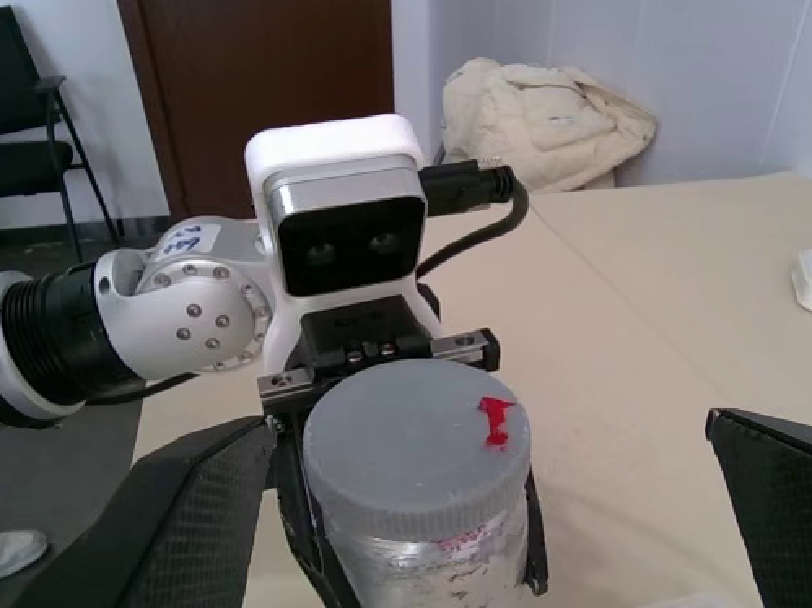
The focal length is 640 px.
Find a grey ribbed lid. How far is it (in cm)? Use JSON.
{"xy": [401, 462], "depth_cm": 11.8}
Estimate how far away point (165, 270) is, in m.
0.250
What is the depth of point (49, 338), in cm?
25.0
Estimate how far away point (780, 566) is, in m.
0.082
